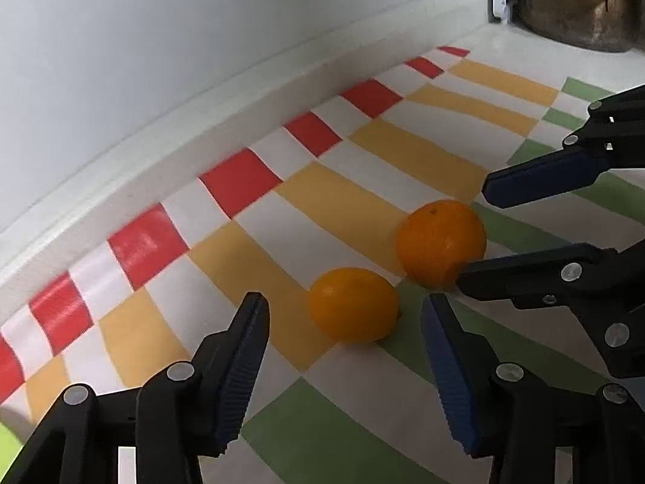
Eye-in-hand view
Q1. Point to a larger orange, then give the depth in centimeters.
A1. (440, 242), 15.1 cm

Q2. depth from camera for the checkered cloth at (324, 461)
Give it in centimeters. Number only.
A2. 11.6

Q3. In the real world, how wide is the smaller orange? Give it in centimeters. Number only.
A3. 3.7

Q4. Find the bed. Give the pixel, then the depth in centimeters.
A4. not in view

